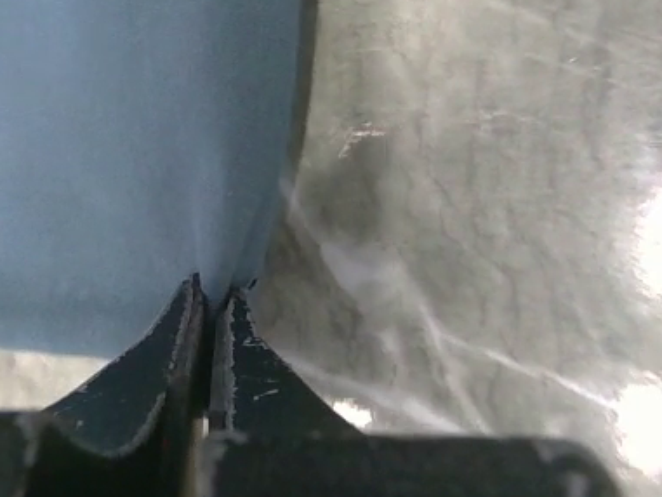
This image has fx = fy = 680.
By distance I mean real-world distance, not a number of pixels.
dist the spot at pixel (301, 346) to the spot at pixel (235, 80)? Use a full sentence.
The spot at pixel (301, 346) and the spot at pixel (235, 80) are 6.4cm apart.
How far is it from the spot at pixel (164, 132) over to the spot at pixel (117, 11)? Use a full sentence.
As the crow flies, the spot at pixel (164, 132) to the spot at pixel (117, 11) is 3.0cm.
Camera-to-spot at pixel (301, 346) range? Use a full sentence.
In camera coordinates, the spot at pixel (301, 346) has a depth of 16.3cm.
